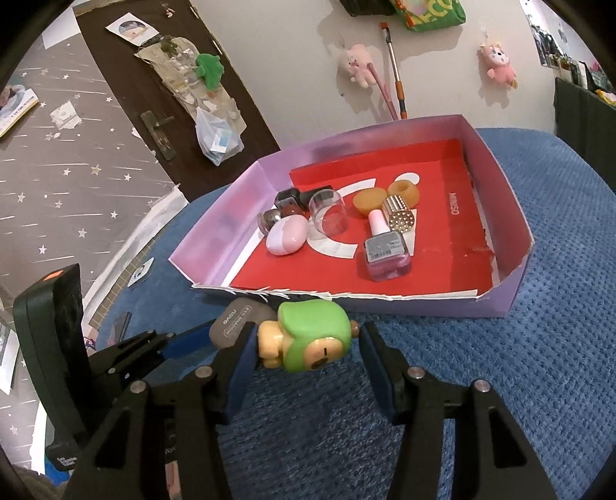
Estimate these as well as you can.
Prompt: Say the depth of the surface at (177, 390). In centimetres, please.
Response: About 6.6 cm from the camera.

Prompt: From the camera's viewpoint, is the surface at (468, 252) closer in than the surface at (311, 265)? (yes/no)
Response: Yes.

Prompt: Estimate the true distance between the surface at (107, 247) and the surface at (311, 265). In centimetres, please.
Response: About 73.6 cm.

